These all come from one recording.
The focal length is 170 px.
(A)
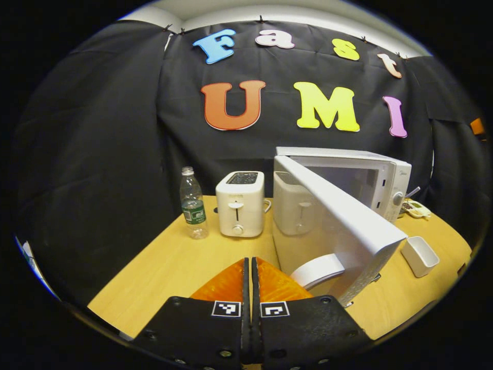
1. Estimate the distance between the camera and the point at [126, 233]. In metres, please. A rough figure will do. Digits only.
0.58
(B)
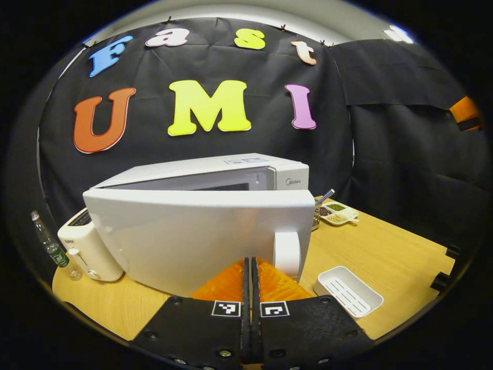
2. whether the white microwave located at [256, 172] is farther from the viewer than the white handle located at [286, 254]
yep
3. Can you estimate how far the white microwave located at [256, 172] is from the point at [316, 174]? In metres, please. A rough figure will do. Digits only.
0.64
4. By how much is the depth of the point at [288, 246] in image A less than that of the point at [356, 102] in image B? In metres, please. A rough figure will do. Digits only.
0.46
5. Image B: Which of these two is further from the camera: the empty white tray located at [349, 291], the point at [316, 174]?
point at [316, 174]
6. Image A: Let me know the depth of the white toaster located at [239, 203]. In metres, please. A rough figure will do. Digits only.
0.39
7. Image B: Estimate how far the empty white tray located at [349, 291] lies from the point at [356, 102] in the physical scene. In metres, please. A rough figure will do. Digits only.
1.05
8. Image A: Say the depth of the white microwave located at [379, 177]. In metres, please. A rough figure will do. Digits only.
0.33
